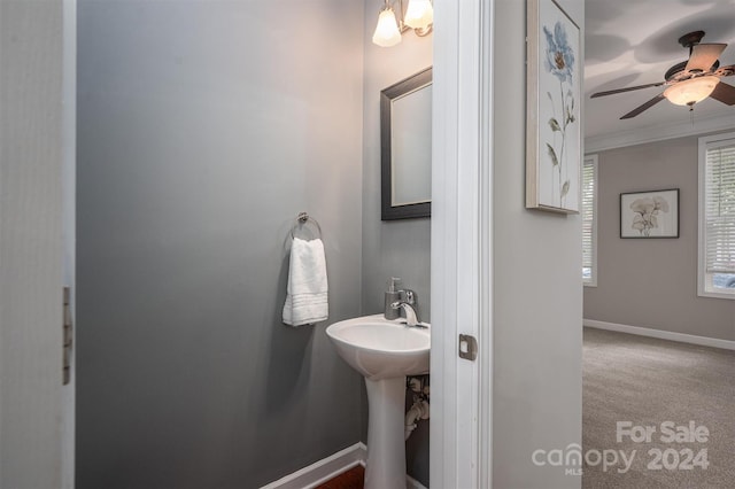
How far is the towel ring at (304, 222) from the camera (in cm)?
175.1
